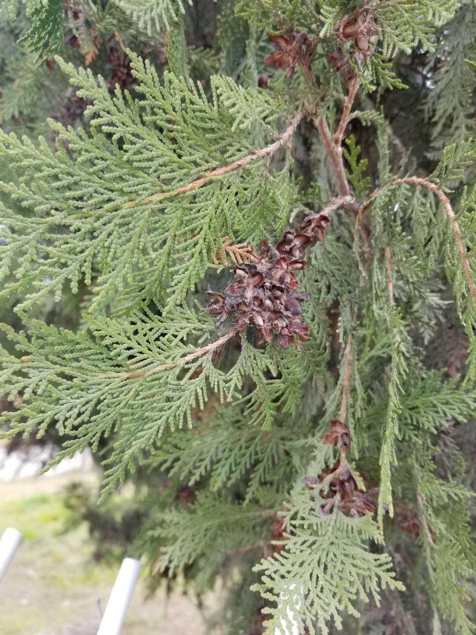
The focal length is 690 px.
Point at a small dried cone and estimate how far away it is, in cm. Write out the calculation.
Position in the image: (291, 52)
Edges: (264, 59), (317, 45)
Size in pixels = √((317 - 264)² + (59 - 45)²) = 55 px
True size ≈ 2.8 cm
Distance = focal length × true size / size in pixels = 690 × 2.8 / 55 = 35.1 cm
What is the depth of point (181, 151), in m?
0.35
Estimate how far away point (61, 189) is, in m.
0.34
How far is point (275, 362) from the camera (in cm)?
38.3
